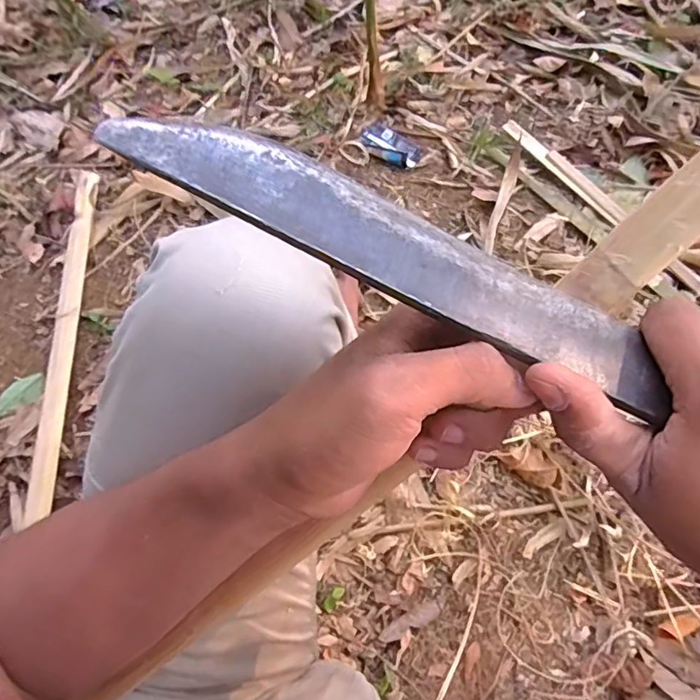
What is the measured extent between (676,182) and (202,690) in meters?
0.388

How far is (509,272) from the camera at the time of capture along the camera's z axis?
0.653 feet

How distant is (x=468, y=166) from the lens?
80.7 cm

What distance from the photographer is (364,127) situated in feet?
2.805

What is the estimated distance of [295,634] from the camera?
39.2 cm

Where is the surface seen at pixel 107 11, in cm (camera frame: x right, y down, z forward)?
(-44.6, -62.5, 100.3)

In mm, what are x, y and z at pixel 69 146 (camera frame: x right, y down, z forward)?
(-447, -325, 875)

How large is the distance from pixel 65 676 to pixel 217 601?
0.079m

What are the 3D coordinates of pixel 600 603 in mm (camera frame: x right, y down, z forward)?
(272, 276, 598)

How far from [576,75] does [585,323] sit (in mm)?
912

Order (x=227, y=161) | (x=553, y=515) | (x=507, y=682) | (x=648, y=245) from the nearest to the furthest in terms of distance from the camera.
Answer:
(x=227, y=161), (x=648, y=245), (x=507, y=682), (x=553, y=515)

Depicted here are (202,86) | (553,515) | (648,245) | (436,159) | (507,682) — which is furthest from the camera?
(202,86)

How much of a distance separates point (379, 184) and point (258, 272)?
0.586 metres

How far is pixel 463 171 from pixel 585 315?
2.147ft

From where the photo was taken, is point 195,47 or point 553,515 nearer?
point 553,515

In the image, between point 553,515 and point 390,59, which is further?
point 390,59

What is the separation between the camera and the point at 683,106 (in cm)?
88.3

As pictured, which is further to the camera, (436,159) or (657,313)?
(436,159)

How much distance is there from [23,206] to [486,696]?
0.880 metres

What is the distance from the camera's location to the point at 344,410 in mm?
177

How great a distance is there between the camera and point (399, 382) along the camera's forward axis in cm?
17.2

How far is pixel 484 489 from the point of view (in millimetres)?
645

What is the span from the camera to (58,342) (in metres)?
0.708
